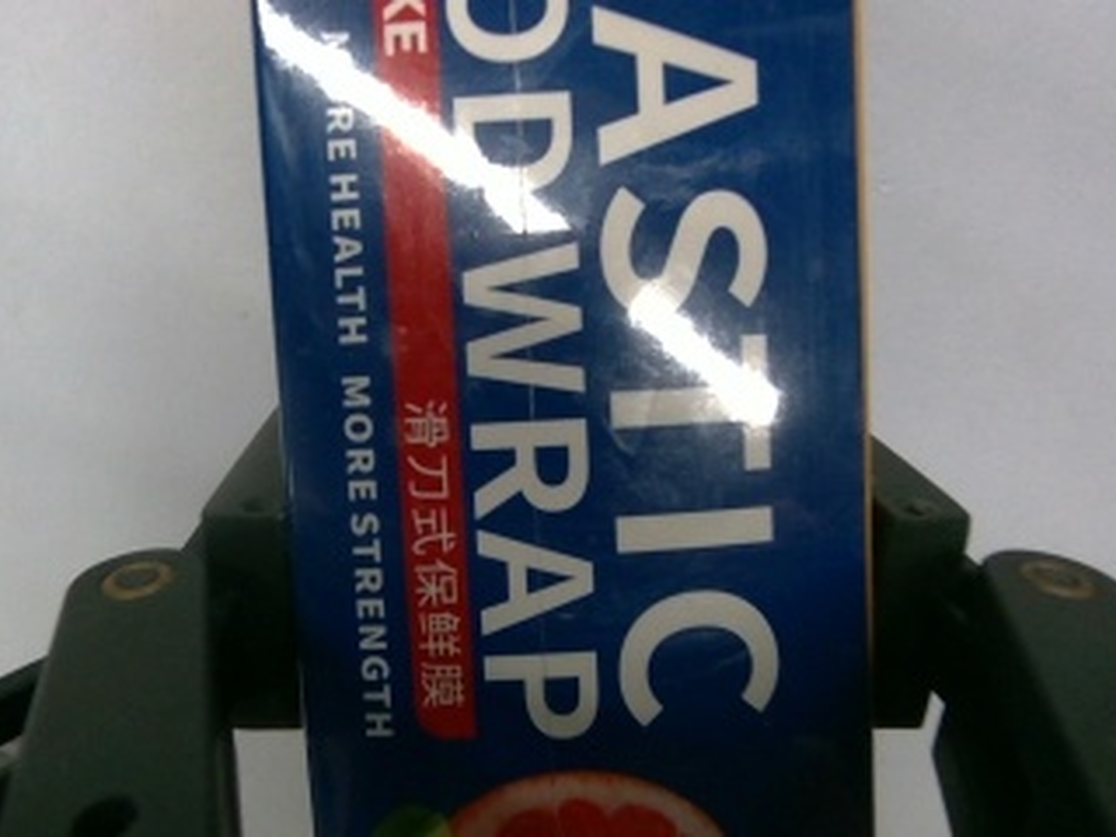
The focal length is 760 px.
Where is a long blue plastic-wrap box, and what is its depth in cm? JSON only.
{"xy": [563, 420], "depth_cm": 6.8}
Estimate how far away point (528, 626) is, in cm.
7.0
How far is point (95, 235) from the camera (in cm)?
11.1
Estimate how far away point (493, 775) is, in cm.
7.1
